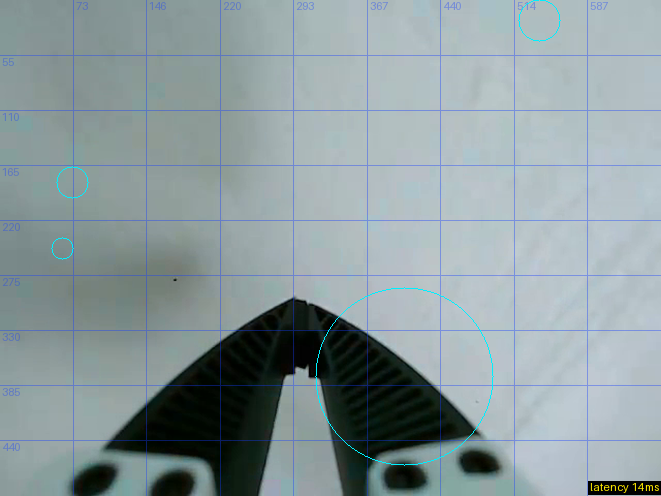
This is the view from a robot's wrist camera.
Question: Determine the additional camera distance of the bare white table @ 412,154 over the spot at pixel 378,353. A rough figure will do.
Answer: 4 centimeters

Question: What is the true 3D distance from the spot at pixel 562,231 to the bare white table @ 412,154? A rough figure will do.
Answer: 6 centimeters

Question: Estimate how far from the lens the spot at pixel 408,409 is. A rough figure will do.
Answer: 9 centimeters

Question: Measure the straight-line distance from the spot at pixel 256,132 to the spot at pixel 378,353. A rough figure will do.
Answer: 8 centimeters

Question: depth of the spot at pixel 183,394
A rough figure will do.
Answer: 9 centimeters

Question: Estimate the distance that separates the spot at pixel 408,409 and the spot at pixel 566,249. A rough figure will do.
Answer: 10 centimeters

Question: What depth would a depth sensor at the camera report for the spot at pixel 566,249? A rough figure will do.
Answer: 16 centimeters

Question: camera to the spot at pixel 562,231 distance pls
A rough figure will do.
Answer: 16 centimeters

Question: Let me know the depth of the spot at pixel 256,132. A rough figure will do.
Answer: 15 centimeters

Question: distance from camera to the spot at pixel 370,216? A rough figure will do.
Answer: 16 centimeters

